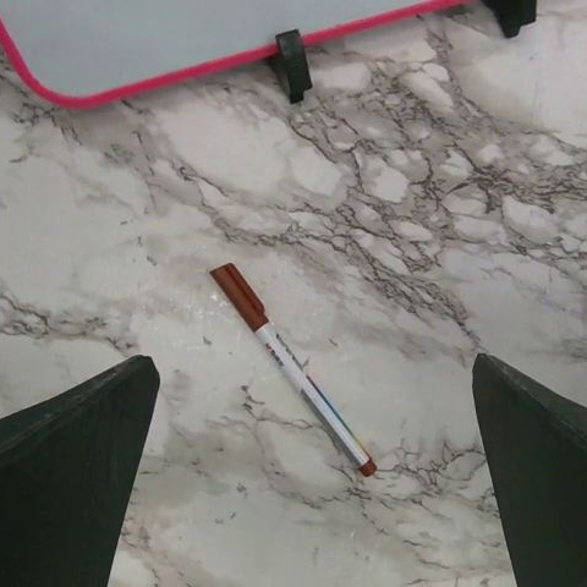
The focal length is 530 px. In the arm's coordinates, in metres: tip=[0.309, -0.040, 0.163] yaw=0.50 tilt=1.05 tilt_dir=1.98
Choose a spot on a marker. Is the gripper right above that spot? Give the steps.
Marker: at (241, 296)
Where the gripper would land: (282, 378)
Error right in the image ~ -0.023 m
Error up in the image ~ 0.044 m
Image right, in the arm's axes = (cos(yaw), sin(yaw)) = (cos(0.50), sin(0.50)) = (0.878, 0.479)
Image up, in the arm's axes = (-sin(yaw), cos(yaw)) = (-0.479, 0.878)
Move = error right * image right + error up * image up = -0.023 * (0.878, 0.479) + 0.044 * (-0.479, 0.878) = (-0.041, 0.028) m
New position = tip + move = (0.309, -0.040) + (-0.041, 0.028) = (0.268, -0.012) m
Distance to move = sqrt((-0.041)**2 + 0.028**2) = 0.050 m
Lined up (within 0.02 m)? 0.050 >= 0.02, so no
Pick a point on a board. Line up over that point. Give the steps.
Board: at (94, 49)
Where the gripper would land: (282, 378)
Error right in the image ~ -0.098 m
Error up in the image ~ 0.161 m
Image right, in the arm's axes = (cos(yaw), sin(yaw)) = (cos(0.50), sin(0.50)) = (0.878, 0.479)
Image up, in the arm's axes = (-sin(yaw), cos(yaw)) = (-0.479, 0.878)
Move = error right * image right + error up * image up = -0.098 * (0.878, 0.479) + 0.161 * (-0.479, 0.878) = (-0.163, 0.094) m
New position = tip + move = (0.309, -0.040) + (-0.163, 0.094) = (0.146, 0.054) m
Distance to move = sqrt((-0.163)**2 + 0.094**2) = 0.188 m
Lined up to begin with (within 0.02 m)? 0.188 >= 0.02, so no
